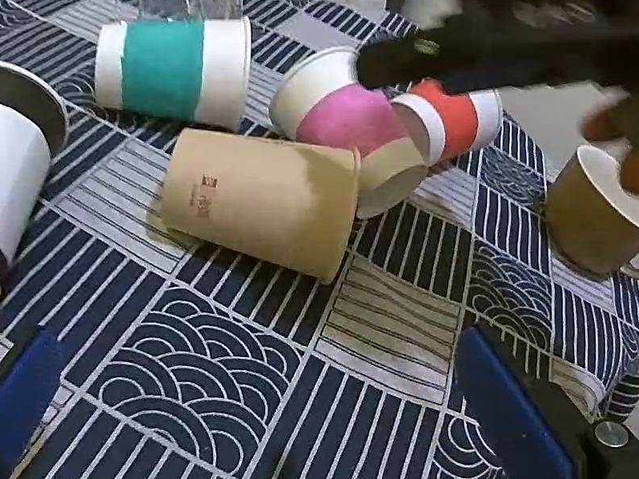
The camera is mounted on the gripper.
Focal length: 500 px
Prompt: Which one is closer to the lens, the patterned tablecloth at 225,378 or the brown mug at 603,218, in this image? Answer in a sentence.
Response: Measured from the camera, the closer of the patterned tablecloth at 225,378 and the brown mug at 603,218 is the patterned tablecloth.

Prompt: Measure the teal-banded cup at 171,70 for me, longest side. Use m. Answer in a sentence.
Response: The overall length of the teal-banded cup at 171,70 works out to 0.091 m.

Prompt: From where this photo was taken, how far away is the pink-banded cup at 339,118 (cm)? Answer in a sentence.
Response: Along the camera's viewing axis, the pink-banded cup at 339,118 is 28.4 cm out.

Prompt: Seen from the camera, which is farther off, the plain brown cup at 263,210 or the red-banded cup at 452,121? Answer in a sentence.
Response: Comparing how far the plain brown cup at 263,210 and the red-banded cup at 452,121 are from the camera, the farther is the red-banded cup.

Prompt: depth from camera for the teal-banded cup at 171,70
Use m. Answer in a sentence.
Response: The depth of the teal-banded cup at 171,70 is 0.277 m.

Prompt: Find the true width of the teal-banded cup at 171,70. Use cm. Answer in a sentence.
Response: The width across the teal-banded cup at 171,70 works out to 6.0 cm.

